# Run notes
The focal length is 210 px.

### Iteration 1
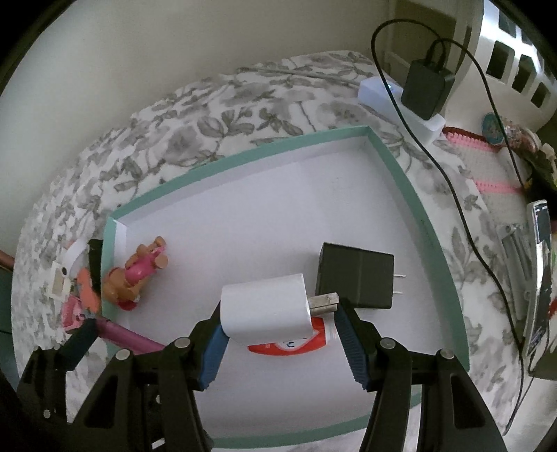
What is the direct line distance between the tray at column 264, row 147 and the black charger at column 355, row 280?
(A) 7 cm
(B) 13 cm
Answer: (B) 13 cm
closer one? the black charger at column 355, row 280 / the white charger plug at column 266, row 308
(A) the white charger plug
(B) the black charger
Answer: (A) the white charger plug

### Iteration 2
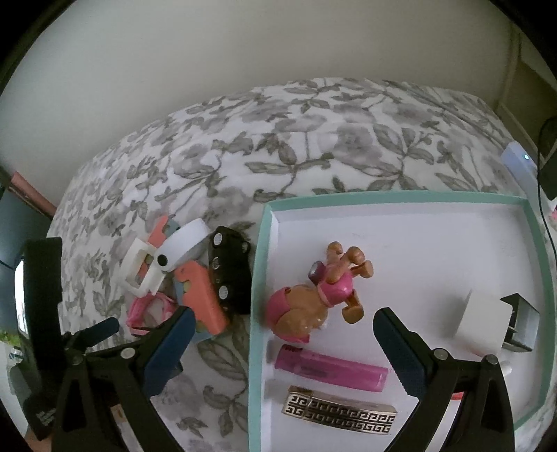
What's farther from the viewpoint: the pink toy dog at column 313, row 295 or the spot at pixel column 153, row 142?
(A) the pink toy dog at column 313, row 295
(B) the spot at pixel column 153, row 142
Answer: (B) the spot at pixel column 153, row 142
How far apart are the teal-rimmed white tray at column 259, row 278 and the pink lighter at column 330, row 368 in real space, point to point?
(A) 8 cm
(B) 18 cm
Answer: (A) 8 cm
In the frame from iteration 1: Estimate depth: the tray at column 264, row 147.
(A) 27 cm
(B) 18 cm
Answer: (B) 18 cm
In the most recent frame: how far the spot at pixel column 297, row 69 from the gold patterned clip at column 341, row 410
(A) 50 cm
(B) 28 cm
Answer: (A) 50 cm

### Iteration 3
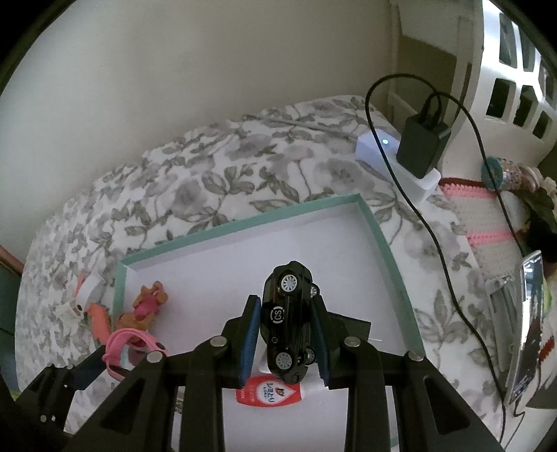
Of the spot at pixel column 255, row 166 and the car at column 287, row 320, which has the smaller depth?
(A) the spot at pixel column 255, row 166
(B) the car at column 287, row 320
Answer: (B) the car at column 287, row 320
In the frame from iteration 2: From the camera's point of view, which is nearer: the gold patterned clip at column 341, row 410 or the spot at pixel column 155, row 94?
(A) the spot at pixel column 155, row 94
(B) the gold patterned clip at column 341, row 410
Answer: (B) the gold patterned clip at column 341, row 410
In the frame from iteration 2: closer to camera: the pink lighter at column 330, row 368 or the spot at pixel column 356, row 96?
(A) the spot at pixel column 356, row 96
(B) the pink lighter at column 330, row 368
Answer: (B) the pink lighter at column 330, row 368
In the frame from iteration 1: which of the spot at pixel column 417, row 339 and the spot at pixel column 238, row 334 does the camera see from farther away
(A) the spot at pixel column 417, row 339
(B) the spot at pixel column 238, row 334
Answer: (A) the spot at pixel column 417, row 339
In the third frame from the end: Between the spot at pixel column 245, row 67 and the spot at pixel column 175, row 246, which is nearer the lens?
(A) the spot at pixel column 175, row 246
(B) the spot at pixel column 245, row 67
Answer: (A) the spot at pixel column 175, row 246
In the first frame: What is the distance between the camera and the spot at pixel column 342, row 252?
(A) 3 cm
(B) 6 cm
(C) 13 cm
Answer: (C) 13 cm
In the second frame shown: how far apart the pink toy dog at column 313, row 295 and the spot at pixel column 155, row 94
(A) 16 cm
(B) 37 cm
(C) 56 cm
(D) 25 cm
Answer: (C) 56 cm
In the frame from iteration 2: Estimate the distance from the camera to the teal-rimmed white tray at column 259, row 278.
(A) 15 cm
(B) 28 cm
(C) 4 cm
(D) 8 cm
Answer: (A) 15 cm
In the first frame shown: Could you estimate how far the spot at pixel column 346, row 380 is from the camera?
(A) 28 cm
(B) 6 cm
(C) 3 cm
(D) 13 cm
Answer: (D) 13 cm
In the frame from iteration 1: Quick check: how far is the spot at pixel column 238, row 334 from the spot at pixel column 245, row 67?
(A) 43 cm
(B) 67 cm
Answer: (A) 43 cm
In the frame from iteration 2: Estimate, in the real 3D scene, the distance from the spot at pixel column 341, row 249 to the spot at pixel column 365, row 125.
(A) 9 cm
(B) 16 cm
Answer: (B) 16 cm
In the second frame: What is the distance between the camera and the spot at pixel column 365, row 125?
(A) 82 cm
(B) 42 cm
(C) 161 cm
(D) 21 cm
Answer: (D) 21 cm
